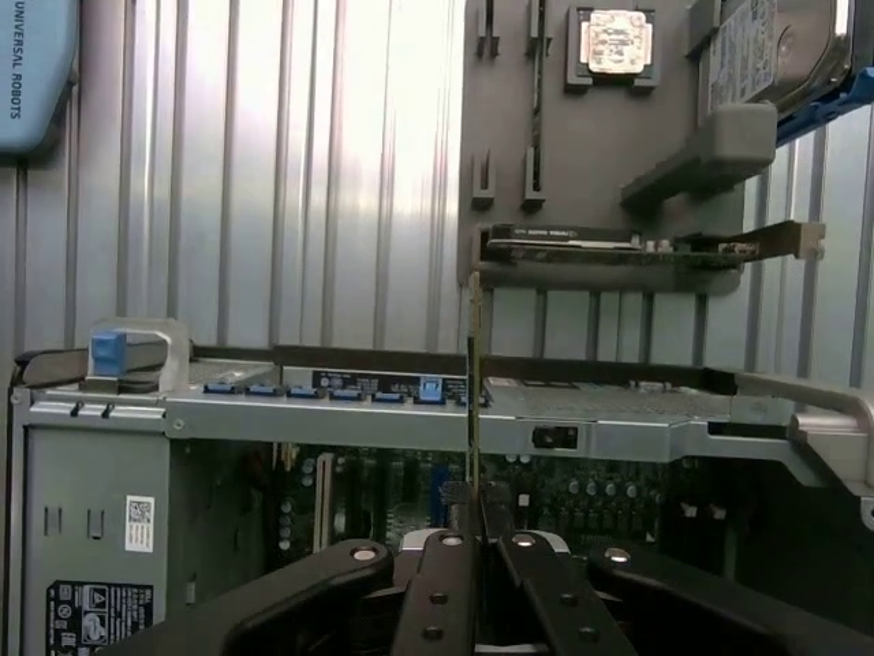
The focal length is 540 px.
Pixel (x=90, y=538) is 6.3 inches above the table.
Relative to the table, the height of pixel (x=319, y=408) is 6.5 inches.
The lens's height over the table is 15.8 inches.
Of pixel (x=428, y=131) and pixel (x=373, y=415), pixel (x=428, y=131) is lower.
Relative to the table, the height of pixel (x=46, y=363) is 6.0 inches.
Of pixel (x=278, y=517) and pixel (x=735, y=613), pixel (x=278, y=517) is lower.
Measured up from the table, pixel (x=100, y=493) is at 6.3 inches.
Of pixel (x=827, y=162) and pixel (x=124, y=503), pixel (x=827, y=162) is lower.
